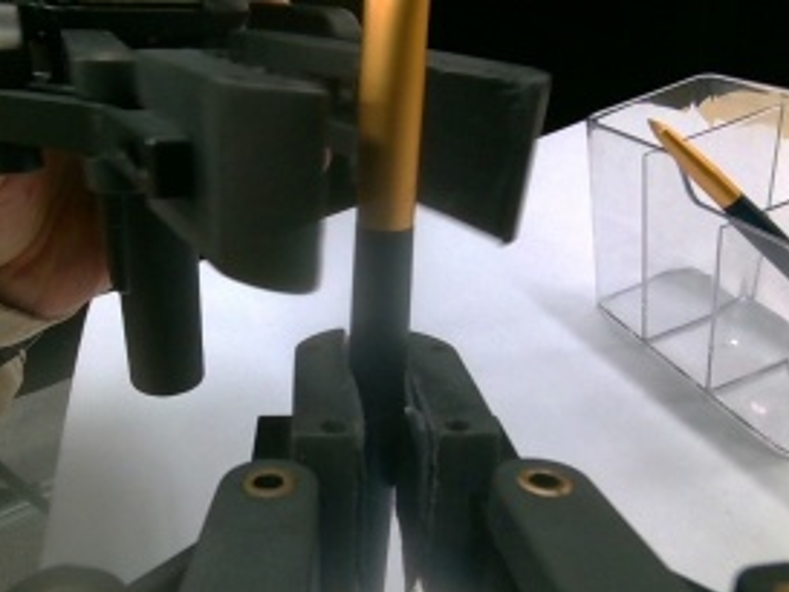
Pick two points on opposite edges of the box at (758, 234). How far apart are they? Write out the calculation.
True span ~ 13.8 cm
Opposite edges: (758, 85), (758, 434)
Apparent span = 434 - 85 = 349 px
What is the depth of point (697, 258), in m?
0.23
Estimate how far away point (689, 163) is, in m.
0.21
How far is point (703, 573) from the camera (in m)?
0.20
